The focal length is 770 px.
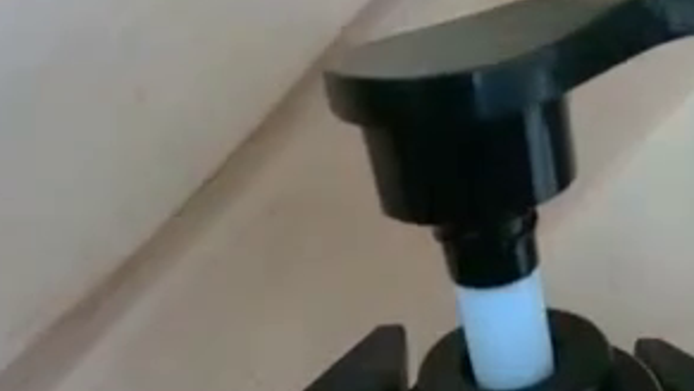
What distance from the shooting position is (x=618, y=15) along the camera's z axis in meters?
0.071

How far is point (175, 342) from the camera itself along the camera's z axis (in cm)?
10.9

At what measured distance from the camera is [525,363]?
76 mm

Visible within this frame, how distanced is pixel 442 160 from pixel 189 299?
5.2 centimetres

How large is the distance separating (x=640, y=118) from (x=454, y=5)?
3.6 cm

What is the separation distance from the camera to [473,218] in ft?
0.231

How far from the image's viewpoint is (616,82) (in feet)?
0.400

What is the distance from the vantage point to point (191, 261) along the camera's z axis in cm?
11.0

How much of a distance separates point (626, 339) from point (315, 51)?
0.234 ft

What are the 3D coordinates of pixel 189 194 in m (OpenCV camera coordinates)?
(-0.022, 0.000, 0.114)

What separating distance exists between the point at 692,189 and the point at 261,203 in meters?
0.072

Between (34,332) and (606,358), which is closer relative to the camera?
(606,358)

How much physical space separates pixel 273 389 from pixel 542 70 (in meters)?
0.066

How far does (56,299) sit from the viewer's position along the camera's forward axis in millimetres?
110

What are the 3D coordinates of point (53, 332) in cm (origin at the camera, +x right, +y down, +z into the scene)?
(-3.9, 1.9, 10.9)

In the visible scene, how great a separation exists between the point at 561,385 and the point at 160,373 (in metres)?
0.057

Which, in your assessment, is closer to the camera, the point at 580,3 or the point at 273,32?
the point at 580,3

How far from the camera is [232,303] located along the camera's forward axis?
111 mm

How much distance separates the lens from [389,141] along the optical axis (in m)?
0.072

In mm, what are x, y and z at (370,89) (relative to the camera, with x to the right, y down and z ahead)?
(2, -10, 71)
